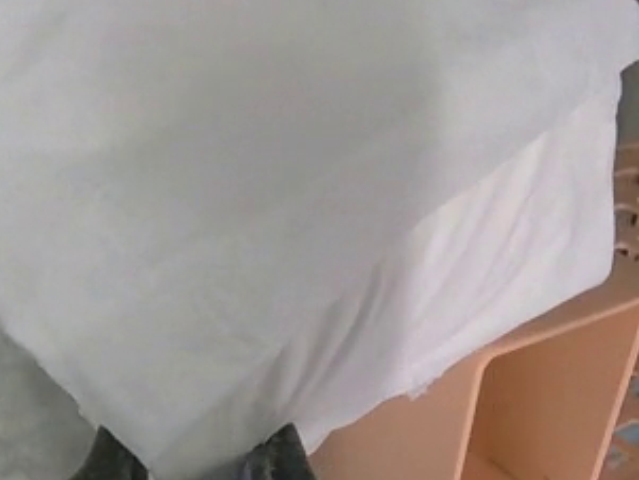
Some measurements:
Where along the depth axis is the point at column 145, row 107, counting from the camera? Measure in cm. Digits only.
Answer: 11.3
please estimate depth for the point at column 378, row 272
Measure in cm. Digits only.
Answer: 12.5
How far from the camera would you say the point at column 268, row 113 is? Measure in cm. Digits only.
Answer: 11.7
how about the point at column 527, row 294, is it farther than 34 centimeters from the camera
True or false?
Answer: False
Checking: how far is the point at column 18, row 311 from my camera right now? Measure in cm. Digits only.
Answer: 10.3
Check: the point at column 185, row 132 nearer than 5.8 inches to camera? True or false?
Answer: True
